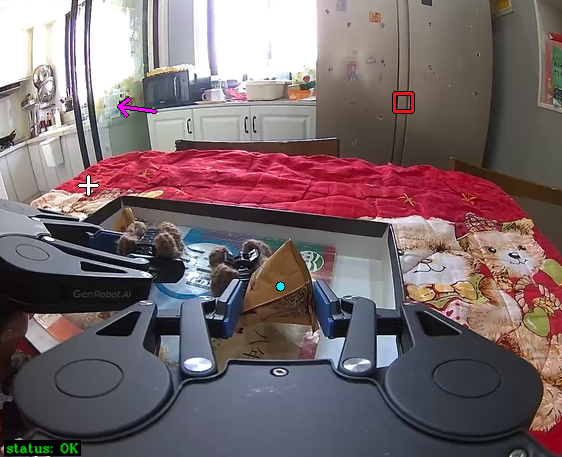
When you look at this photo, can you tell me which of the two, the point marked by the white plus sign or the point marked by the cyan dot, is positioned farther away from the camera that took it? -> the point marked by the white plus sign
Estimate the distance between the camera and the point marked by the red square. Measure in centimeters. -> approx. 109 cm
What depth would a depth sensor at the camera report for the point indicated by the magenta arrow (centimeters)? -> approx. 166 cm
